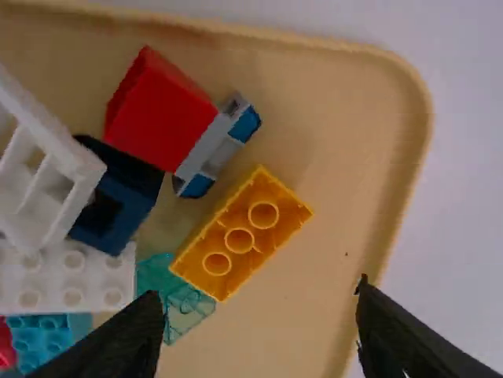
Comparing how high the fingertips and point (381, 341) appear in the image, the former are higher.
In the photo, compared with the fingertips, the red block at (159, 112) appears higher.
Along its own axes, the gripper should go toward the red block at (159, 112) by 36 mm to the left and 50 mm up.
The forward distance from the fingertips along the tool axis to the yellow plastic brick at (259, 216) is 46 mm.
